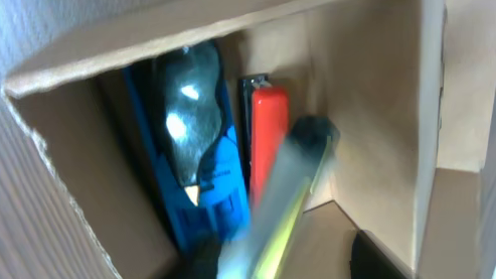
What about the red marker, within 50 mm of the jaw tips? (Y/N) -> N.
does the blue package fall within 300 mm of gripper tips
(Y/N) -> Y.
Robot: what's my move to the box @ (333, 27) in my own frame, on all axes? -> Right 32 mm, then up 42 mm, then forward 134 mm.
